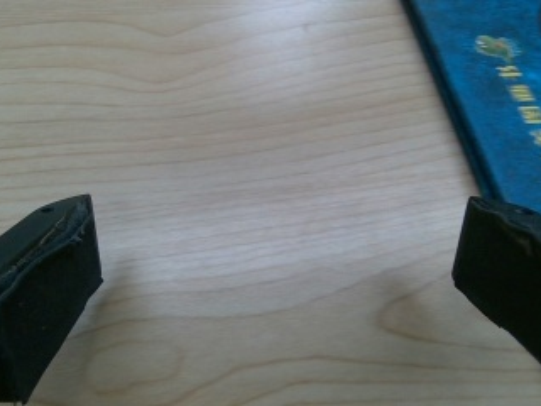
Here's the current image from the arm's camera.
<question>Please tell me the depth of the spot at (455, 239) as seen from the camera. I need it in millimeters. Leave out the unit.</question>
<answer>117</answer>
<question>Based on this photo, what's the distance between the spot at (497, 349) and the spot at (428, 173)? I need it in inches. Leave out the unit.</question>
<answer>2.2</answer>
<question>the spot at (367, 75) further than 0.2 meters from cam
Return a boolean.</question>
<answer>False</answer>
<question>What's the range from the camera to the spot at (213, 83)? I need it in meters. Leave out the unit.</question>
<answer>0.134</answer>
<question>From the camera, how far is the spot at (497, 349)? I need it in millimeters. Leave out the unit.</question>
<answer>104</answer>
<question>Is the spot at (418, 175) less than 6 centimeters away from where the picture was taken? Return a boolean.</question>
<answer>False</answer>
